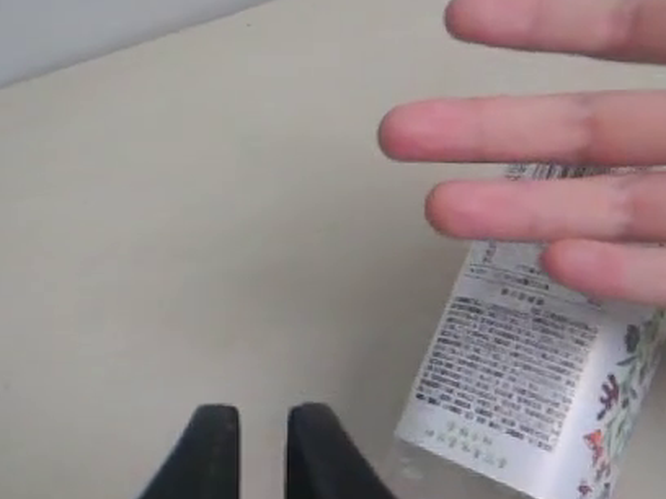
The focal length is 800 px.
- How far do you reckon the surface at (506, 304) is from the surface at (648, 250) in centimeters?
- I'd say 7.3 centimetres.
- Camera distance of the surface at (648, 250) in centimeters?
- Somewhere near 19.6 centimetres.
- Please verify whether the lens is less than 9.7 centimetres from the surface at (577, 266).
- No.
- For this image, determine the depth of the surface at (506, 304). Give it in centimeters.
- About 26.4 centimetres from the camera.
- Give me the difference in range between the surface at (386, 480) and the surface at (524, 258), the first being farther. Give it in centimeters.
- About 6.0 centimetres further away.
